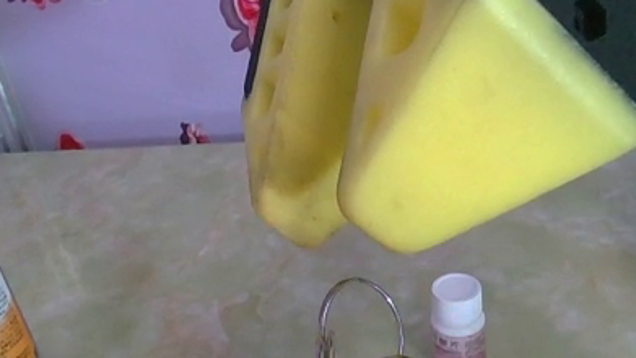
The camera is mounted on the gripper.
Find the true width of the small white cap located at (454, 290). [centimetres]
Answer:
2.4
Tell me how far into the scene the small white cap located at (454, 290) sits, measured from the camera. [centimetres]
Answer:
32.9
